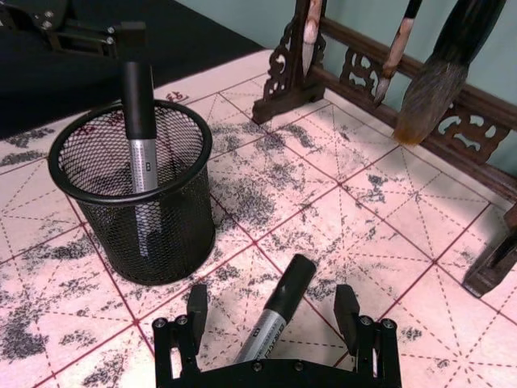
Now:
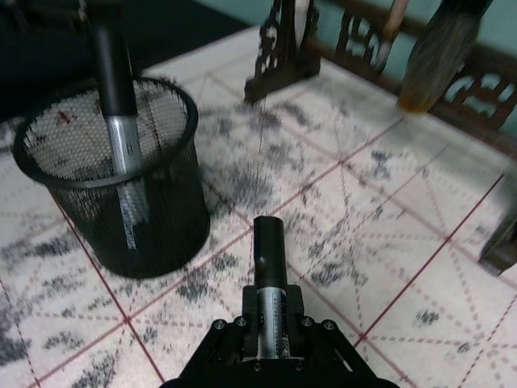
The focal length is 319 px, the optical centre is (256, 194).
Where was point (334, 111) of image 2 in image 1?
[335, 135]
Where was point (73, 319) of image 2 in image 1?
[86, 318]
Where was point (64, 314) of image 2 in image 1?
[78, 314]
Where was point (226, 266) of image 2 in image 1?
[229, 276]
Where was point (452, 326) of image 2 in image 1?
[434, 343]
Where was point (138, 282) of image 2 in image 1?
[147, 287]
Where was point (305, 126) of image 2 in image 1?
[308, 148]
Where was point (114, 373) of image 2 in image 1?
[123, 370]
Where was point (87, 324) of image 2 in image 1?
[100, 324]
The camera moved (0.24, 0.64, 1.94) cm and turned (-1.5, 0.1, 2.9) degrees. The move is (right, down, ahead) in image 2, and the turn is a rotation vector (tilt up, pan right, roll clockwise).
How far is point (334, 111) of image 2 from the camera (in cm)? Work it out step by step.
Match in image 1: (335, 135)
Lens distortion: small
Without the rotation = (335, 135) rotated by (1.5, -0.1, -2.9) degrees = (332, 122)
Disparity in y = 122 − 111 = 11 px
Pixels from centre = 122 − 194 = -72 px
Depth = (focal length × move down − pixels from centre × move ahead) ÷ disparity = (319 × 0.64 − (-72) × 1.94) ÷ 11 = (204.16 − (-139.68)) ÷ 11 = 343.84 ÷ 11 = 31.3 cm
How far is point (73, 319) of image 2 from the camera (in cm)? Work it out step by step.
Match in image 1: (86, 318)
Lens distortion: small
Without the rotation = (86, 318) rotated by (1.5, -0.1, -2.9) degrees = (93, 317)
Disparity in x = 93 − 73 = 20 px
Pixels from centre = 93 − 256 = -163 px
Depth = (focal length × move right − pixels from centre × move ahead) ÷ disparity = (319 × 0.24 − (-163) × 1.94) ÷ 20 = (76.56 − (-316.22)) ÷ 20 = 392.78 ÷ 20 = 19.6 cm
